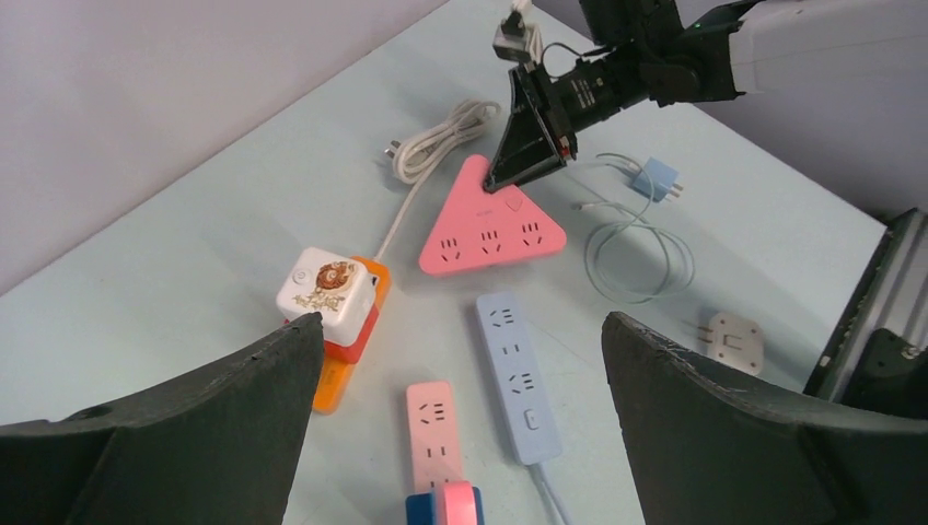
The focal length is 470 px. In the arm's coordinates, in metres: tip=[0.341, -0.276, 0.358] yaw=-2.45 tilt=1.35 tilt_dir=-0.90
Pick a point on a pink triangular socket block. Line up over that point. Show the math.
Pink triangular socket block: at (494, 230)
Spot straight below the gripper: (441, 444)
Offset right in the picture ≈ 0.049 m
Offset up in the picture ≈ 0.201 m
Picture right, in the arm's axes = (cos(yaw), sin(yaw)) = (cos(-2.45), sin(-2.45)) = (-0.770, -0.638)
Picture up, in the arm's axes = (-sin(yaw), cos(yaw)) = (0.638, -0.770)
Move = offset right × picture right + offset up × picture up = 0.049 × (-0.770, -0.638) + 0.201 × (0.638, -0.770) = (0.091, -0.186) m
New position = tip + move = (0.341, -0.276) + (0.091, -0.186) = (0.432, -0.462) m
Distance to move = √(0.091² + (-0.186)²) = 0.207 m
Lined up already (within 0.02 m)? 0.207 ≥ 0.02, so no
